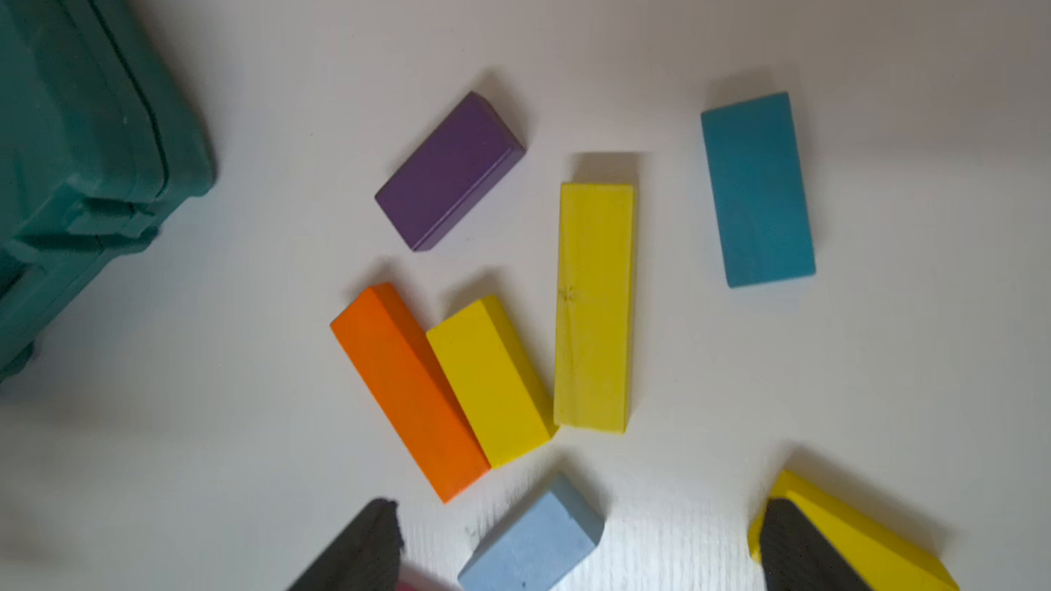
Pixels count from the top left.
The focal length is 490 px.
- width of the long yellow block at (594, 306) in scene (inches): 1.1
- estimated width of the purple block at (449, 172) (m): 0.033
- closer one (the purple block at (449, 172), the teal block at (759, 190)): teal block
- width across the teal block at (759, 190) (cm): 3.0
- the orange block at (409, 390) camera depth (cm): 20.9
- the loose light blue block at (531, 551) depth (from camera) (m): 0.201
